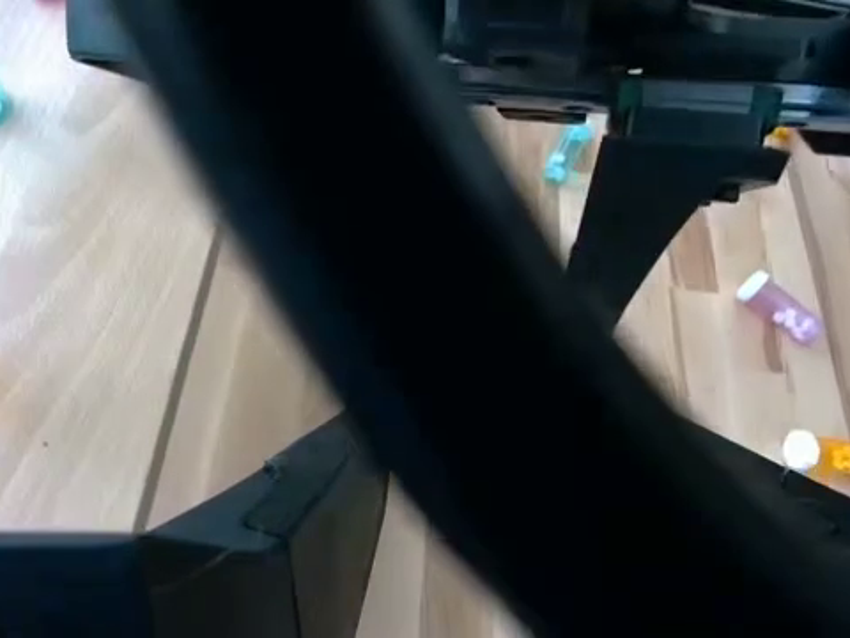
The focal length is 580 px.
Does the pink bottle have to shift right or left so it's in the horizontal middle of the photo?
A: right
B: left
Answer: B
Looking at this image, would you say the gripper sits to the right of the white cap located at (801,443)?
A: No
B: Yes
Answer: A
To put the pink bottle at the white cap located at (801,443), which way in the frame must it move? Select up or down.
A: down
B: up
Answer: A
